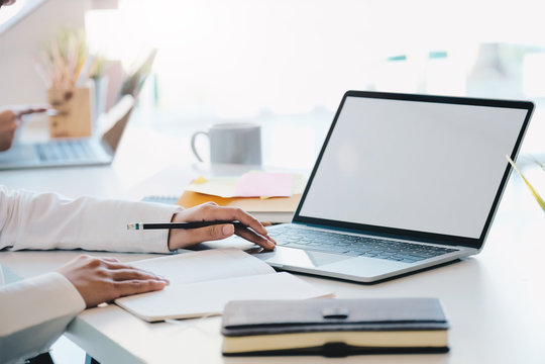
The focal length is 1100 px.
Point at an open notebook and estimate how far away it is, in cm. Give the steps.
Location: (212, 284)
Edge pixels: (115, 300), (329, 292)
Span in the image = sqrt((329 - 115)**2 + (300 - 292)**2) = 214 px
Physical span ~ 22.6 cm
Distance = focal length * physical span / span in the image = 1100 * 22.6 / 214 = 116.2 cm
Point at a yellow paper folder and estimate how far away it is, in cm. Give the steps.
Location: (248, 205)
Edge pixels: (180, 197), (295, 209)
Span in the image = sqrt((295 - 180)**2 + (209 - 197)**2) = 116 px
Physical span ~ 15.8 cm
Distance = focal length * physical span / span in the image = 1100 * 15.8 / 116 = 149.8 cm
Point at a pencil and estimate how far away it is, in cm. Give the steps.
Location: (181, 224)
Edge pixels: (127, 225), (244, 224)
Span in the image = sqrt((244 - 127)**2 + (225 - 224)**2) = 117 px
Physical span ~ 13.8 cm
Distance = focal length * physical span / span in the image = 1100 * 13.8 / 117 = 129.7 cm
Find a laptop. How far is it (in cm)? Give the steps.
Location: (401, 186)
Edge pixels: (271, 265), (532, 105)
Span in the image = sqrt((532 - 271)**2 + (265 - 105)**2) = 306 px
Physical span ~ 38.3 cm
Distance = focal length * physical span / span in the image = 1100 * 38.3 / 306 = 137.7 cm
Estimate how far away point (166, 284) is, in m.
1.169
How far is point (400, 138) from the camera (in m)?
1.430
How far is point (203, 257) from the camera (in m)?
1.274
